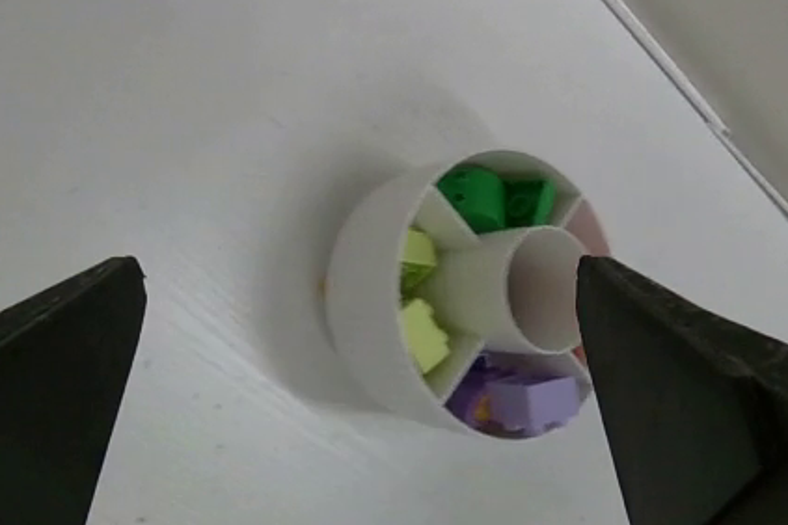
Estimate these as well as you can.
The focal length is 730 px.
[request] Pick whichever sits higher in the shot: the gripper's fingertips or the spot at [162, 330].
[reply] The gripper's fingertips
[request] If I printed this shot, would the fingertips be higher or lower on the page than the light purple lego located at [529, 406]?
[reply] Higher
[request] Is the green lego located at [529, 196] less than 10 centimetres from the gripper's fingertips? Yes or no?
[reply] No
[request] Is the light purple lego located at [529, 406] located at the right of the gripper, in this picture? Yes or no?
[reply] Yes
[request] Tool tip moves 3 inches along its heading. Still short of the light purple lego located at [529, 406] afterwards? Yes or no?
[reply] No
